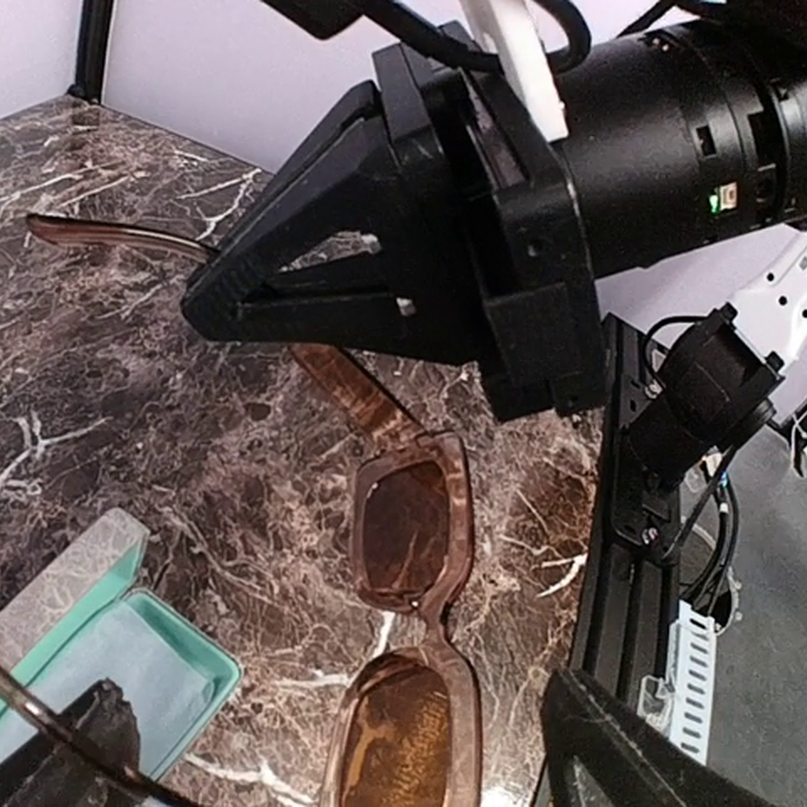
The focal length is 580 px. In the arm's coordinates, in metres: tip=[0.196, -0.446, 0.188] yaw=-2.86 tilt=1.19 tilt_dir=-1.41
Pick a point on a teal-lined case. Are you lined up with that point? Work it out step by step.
Teal-lined case: at (9, 621)
Going straight down, the gripper lands at: (226, 787)
Error right in the picture ≈ -0.087 m
Error up in the picture ≈ 0.034 m
Picture right, in the arm's axes = (cos(yaw), sin(yaw)) = (cos(-2.86), sin(-2.86)) = (-0.961, -0.278)
Picture up, in the arm's axes = (-sin(yaw), cos(yaw)) = (0.278, -0.961)
Move = error right * picture right + error up * picture up = -0.087 * (-0.961, -0.278) + 0.034 * (0.278, -0.961) = (0.093, -0.008) m
Goal = tip + move = (0.196, -0.446) + (0.093, -0.008) = (0.289, -0.454) m
Length of the move = sqrt(0.093^2 + (-0.008)^2) = 0.093 m
Lined up (within 0.02 m)? 0.093 >= 0.02, so no
